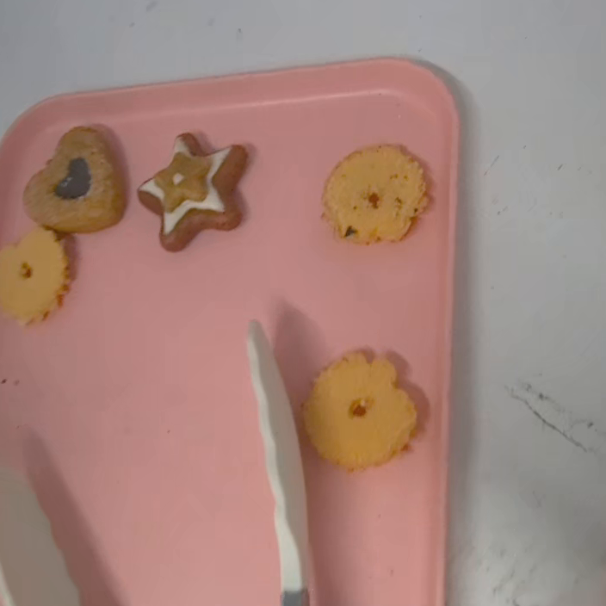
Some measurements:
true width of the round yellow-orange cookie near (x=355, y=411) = 4 cm.
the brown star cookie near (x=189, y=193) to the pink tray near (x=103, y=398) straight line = 9 cm.
